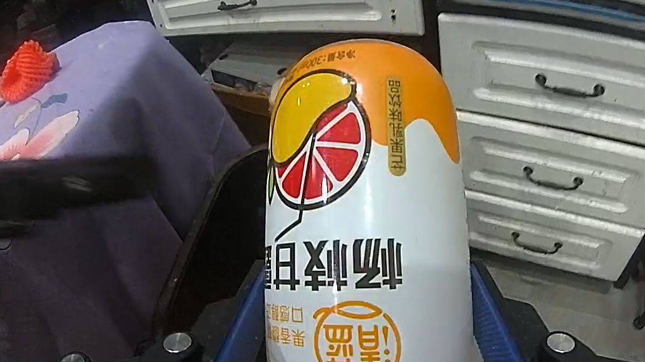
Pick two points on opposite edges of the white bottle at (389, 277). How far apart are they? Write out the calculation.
True size ~ 5.2 cm
Edges: (265, 281), (468, 276)
Size in pixels = sqrt((468 - 265)**2 + (281 - 276)**2) = 203 px
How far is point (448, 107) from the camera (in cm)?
11.0
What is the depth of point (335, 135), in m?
0.094
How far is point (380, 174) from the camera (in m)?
0.092
